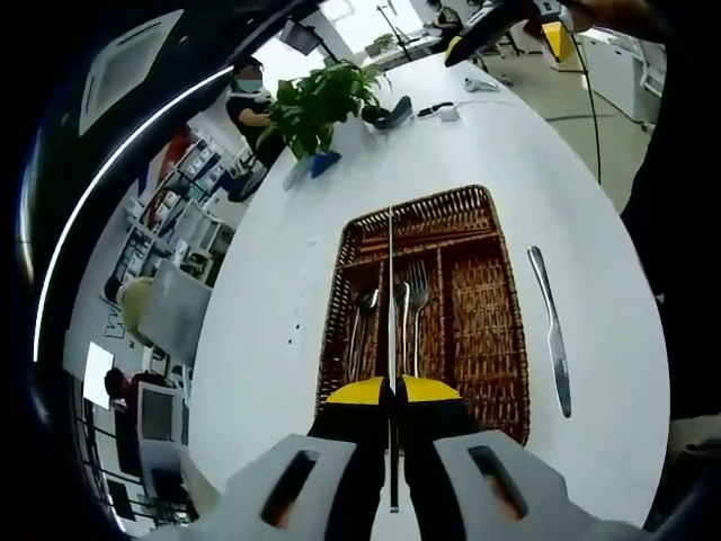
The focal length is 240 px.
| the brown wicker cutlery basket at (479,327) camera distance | 271 mm |
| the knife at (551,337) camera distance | 221 mm |
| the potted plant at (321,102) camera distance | 475 mm |
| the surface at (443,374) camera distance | 247 mm |
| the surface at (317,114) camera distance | 502 mm |
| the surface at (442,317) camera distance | 260 mm |
